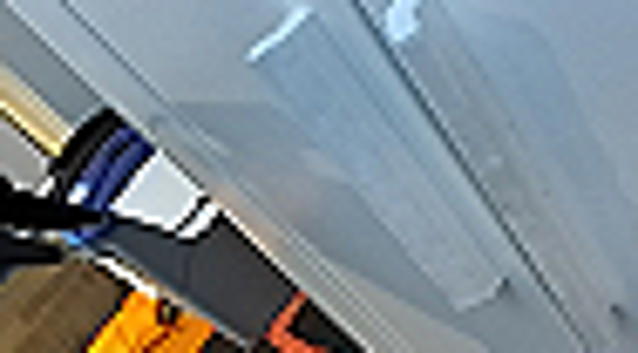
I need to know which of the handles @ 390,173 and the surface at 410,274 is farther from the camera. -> The surface at 410,274.
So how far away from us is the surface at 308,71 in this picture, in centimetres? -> 25.7 cm.
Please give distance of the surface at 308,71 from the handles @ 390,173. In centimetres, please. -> 6.8 cm.
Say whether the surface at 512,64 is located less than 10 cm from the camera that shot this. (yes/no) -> No.
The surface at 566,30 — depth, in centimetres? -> 18.3 cm.
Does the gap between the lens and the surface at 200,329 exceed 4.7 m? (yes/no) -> No.
